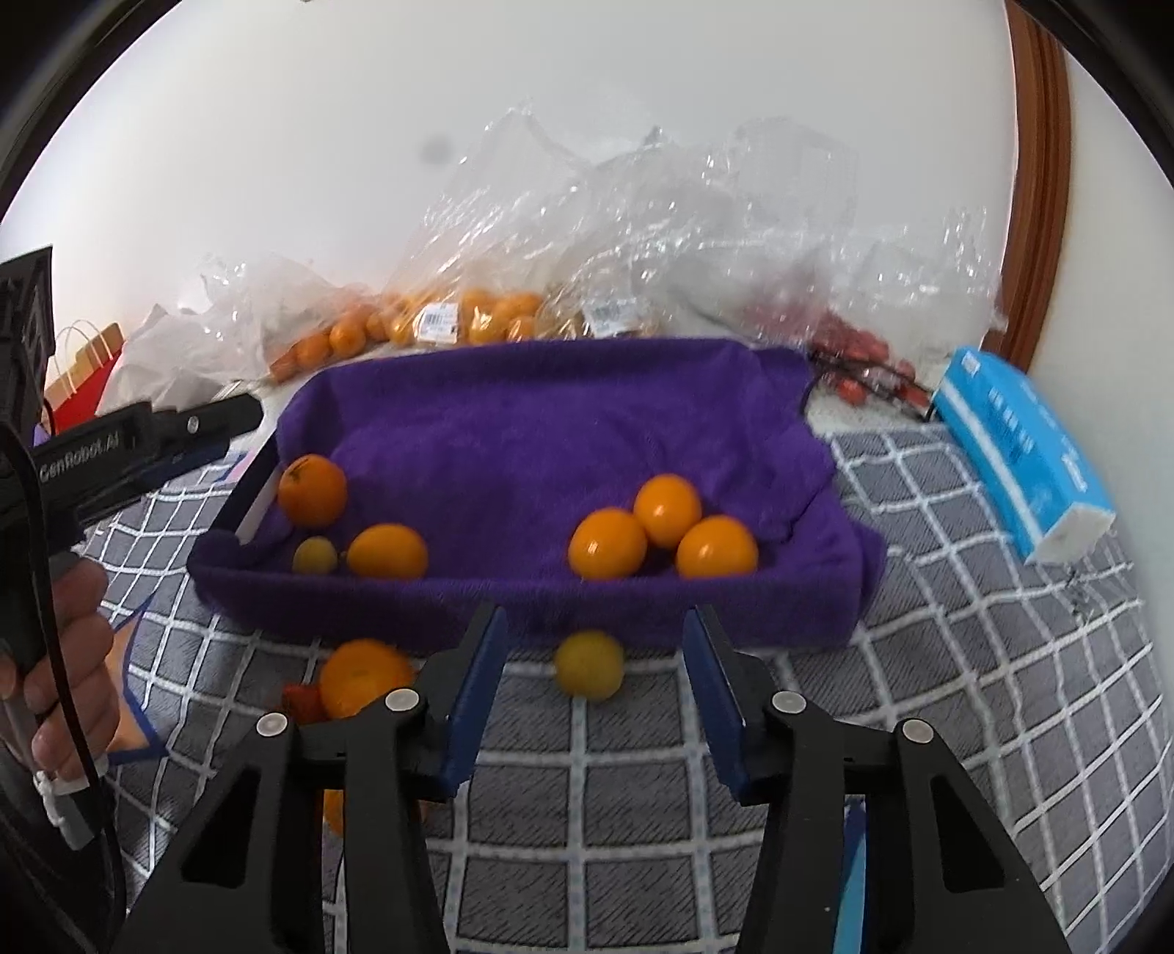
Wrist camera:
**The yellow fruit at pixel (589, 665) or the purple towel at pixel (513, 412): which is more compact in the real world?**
yellow fruit

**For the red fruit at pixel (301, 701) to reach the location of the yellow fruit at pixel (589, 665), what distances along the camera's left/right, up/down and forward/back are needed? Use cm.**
right 11.6, up 2.2, forward 1.4

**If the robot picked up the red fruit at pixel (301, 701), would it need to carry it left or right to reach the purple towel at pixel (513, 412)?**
right

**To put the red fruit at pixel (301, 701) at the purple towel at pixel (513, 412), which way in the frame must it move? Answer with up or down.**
up

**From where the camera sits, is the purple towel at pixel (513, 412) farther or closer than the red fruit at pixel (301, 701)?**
farther

